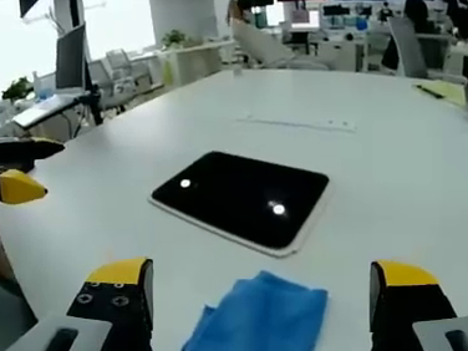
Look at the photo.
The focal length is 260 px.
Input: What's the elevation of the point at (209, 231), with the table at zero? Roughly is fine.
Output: Its height is 0 millimetres.
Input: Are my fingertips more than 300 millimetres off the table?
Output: no
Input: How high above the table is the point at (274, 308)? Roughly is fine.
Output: Its height is 16 millimetres.
